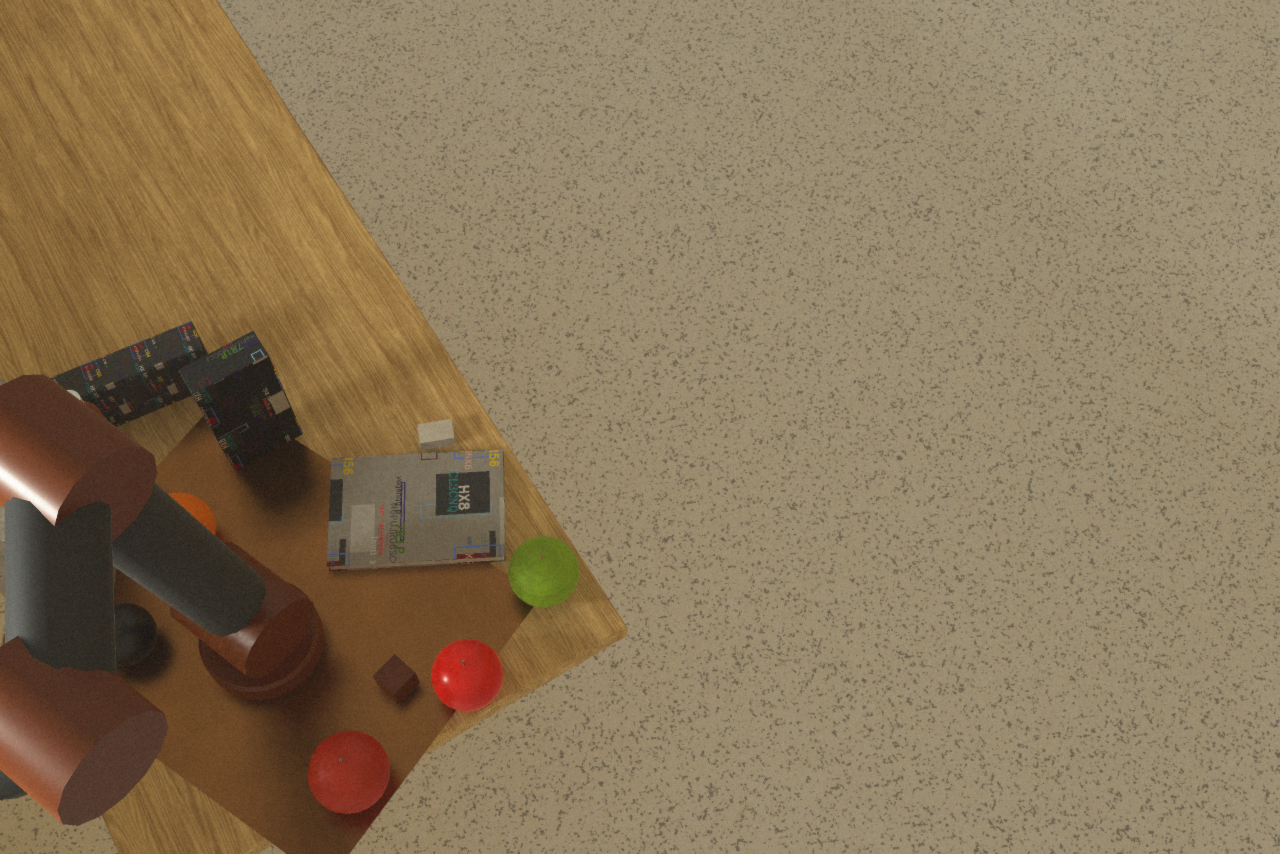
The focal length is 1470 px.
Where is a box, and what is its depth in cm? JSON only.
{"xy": [242, 400], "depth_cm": 158.1}
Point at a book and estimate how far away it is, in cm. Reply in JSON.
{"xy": [416, 510], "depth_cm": 164.0}
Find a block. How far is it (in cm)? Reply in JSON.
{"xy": [436, 434], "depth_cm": 168.3}
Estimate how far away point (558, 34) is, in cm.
281.6
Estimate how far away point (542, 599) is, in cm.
155.5
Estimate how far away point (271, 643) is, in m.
1.465
